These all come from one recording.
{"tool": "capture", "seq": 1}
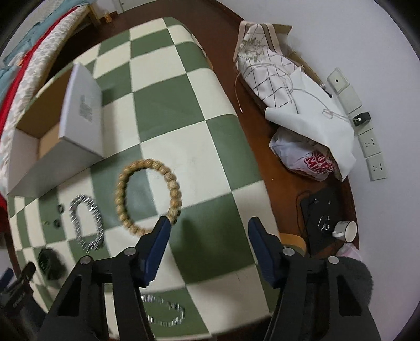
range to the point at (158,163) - 15.7 cm
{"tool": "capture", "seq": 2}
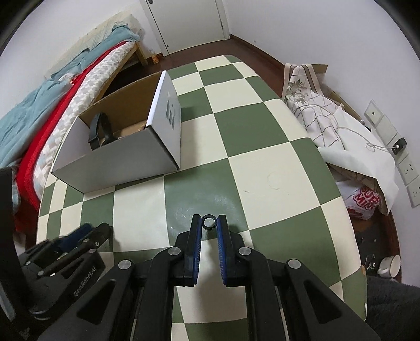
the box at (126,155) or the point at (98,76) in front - The box at (126,155)
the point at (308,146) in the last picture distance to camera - 16.0 cm
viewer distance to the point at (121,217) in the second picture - 16.9 cm
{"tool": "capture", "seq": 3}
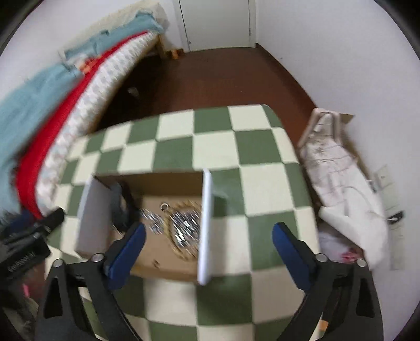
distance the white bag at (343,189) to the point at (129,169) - 67.0 cm
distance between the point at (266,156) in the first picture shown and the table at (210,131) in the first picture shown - 50.5 cm
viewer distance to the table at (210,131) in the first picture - 16.5 cm
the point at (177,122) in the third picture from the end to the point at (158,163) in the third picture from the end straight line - 4.9 cm
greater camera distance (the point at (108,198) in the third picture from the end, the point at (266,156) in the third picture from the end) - The point at (266,156) in the third picture from the end
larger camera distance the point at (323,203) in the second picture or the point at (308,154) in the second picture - The point at (308,154) in the second picture
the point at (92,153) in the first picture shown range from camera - 14.1 cm
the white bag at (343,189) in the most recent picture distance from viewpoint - 44.3 cm
